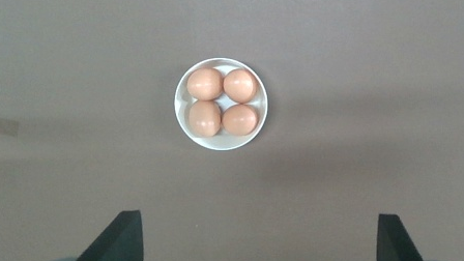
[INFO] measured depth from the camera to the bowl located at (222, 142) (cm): 52.1
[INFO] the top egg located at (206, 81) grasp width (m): 0.044
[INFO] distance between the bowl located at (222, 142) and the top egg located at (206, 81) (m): 0.083
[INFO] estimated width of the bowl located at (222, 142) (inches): 4.6
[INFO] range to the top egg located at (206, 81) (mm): 502
